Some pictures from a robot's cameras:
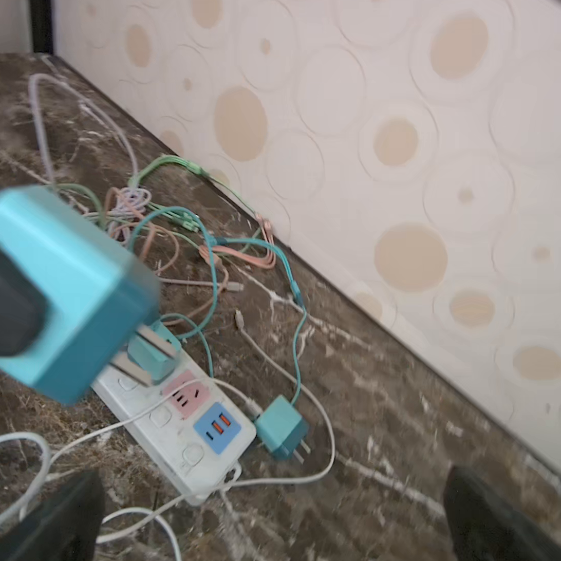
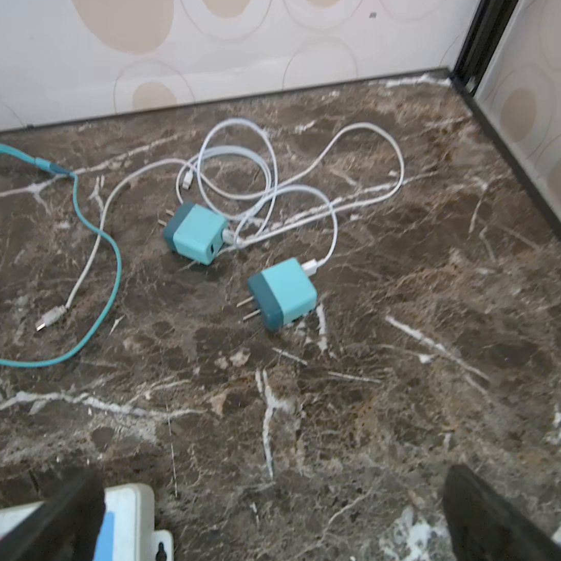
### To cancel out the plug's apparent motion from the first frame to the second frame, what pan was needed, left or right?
left

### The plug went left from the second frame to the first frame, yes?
no

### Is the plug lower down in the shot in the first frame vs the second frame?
yes

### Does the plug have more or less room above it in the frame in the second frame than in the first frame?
less

